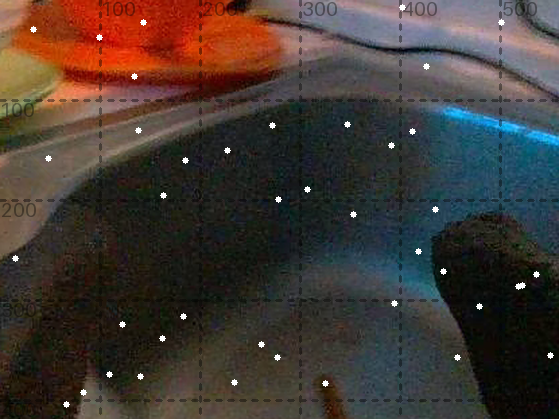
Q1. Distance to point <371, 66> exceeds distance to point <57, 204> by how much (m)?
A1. around 0.236 m

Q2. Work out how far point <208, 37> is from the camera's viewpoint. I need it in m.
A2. around 0.434 m

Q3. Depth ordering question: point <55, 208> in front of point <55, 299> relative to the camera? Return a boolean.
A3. false

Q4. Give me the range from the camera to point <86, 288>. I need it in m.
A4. around 0.083 m

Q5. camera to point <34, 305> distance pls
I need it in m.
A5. around 0.068 m

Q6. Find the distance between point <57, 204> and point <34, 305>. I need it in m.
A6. around 0.157 m

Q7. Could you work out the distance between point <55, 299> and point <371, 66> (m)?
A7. around 0.412 m

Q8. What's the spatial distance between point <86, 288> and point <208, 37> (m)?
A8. around 0.384 m

